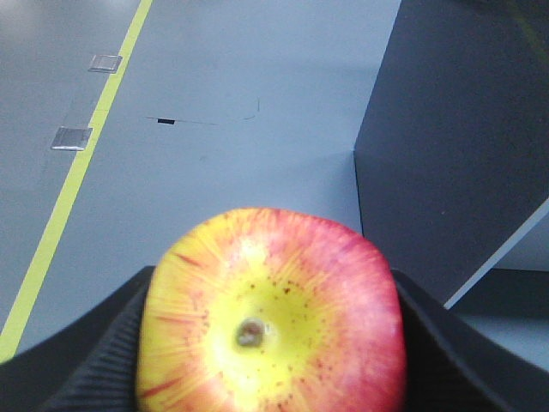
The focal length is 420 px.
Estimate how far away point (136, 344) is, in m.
0.102
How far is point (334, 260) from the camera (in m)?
0.109
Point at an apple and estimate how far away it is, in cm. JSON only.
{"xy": [271, 313], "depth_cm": 10.4}
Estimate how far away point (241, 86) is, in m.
1.777
